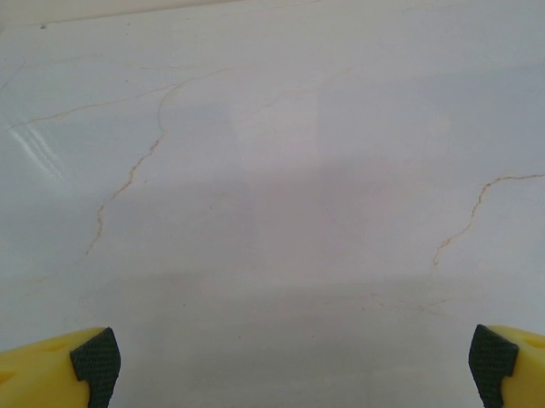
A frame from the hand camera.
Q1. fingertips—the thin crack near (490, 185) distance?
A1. The straight-line distance between the gripper tips and the thin crack near (490, 185) is 0.161 m.

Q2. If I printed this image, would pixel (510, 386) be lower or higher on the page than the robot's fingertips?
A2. Pixel (510, 386) is lower in the image.

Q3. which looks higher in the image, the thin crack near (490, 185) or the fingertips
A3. In the image, the thin crack near (490, 185) appears higher than the fingertips.

